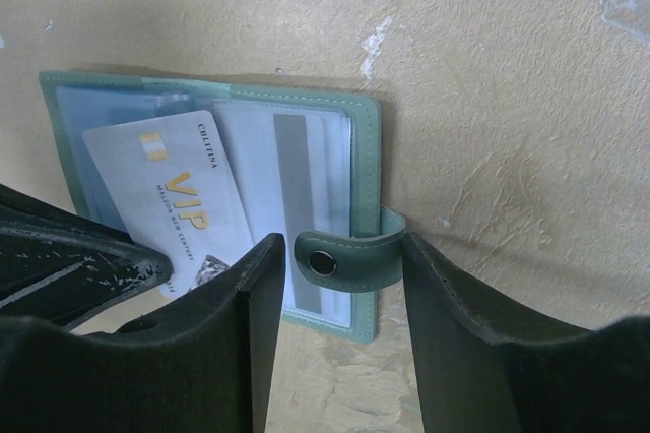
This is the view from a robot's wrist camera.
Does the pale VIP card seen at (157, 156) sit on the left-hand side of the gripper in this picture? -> yes
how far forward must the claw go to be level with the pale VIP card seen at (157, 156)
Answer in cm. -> 3.6 cm
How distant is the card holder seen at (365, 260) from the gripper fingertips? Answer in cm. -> 1.0 cm
